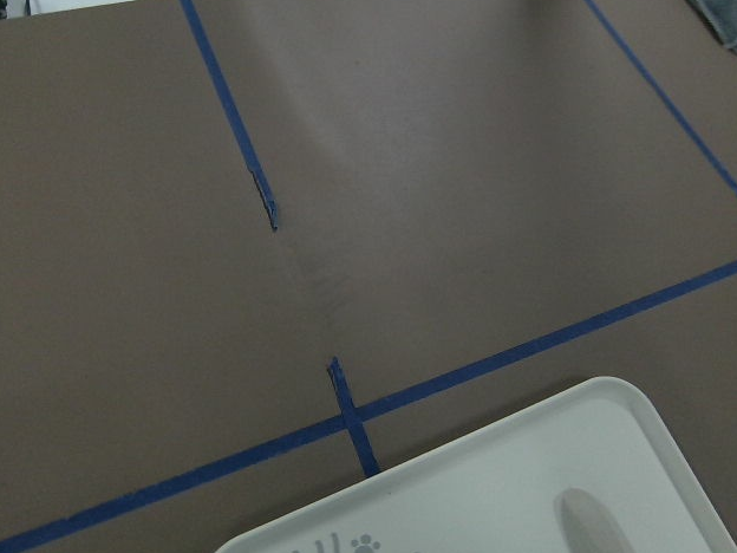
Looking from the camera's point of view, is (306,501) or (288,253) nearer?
(306,501)

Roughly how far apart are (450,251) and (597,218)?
0.114 metres

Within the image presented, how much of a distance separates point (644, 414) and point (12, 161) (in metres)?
0.432

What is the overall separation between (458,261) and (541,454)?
0.129 meters

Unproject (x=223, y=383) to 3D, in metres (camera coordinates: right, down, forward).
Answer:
(-0.083, 0.061, 0.315)

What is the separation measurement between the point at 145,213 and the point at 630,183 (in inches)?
13.54

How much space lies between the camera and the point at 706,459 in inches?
13.09

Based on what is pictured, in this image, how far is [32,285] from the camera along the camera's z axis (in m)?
0.328

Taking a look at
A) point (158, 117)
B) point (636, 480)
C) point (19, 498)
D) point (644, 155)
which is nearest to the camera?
point (19, 498)

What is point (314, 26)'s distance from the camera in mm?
432

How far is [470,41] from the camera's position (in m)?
0.448

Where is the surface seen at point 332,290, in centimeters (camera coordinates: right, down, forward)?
(-2.3, 0.9, 34.5)

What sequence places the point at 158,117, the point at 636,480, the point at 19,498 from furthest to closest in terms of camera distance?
1. the point at 158,117
2. the point at 636,480
3. the point at 19,498

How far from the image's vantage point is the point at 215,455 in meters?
0.301

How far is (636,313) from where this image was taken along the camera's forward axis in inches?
14.55

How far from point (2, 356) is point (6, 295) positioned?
0.121 feet

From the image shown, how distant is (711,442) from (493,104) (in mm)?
276

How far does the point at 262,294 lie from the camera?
1.111 ft

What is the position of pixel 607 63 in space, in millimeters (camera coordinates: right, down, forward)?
(200, -179, 458)

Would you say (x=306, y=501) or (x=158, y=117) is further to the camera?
(x=158, y=117)

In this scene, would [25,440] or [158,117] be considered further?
[158,117]

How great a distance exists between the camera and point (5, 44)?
39.1 cm

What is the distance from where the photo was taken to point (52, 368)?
0.310 metres
